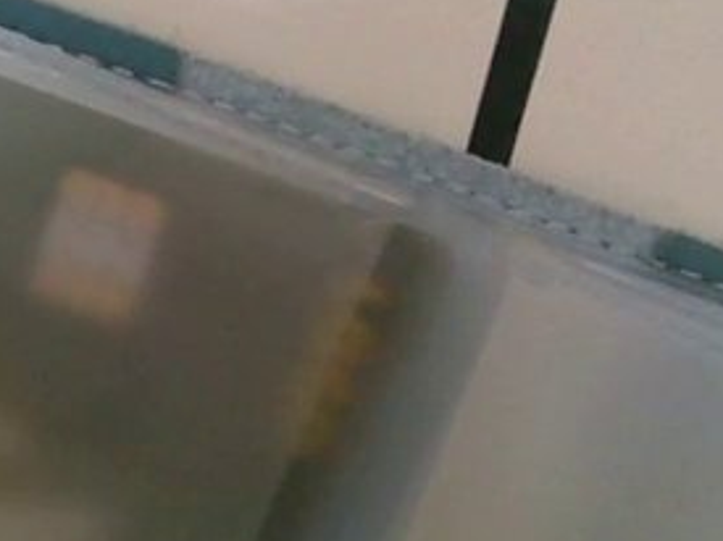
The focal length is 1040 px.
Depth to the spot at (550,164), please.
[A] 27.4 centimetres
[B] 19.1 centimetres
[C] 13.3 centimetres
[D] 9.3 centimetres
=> D
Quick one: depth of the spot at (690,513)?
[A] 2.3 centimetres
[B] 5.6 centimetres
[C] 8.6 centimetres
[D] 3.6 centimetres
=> C
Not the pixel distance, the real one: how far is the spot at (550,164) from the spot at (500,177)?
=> 0.5 centimetres
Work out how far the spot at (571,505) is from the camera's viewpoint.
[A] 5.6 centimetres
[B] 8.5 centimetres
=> B
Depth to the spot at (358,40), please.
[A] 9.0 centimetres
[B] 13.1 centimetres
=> A
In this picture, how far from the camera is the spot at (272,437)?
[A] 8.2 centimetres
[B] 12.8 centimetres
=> A
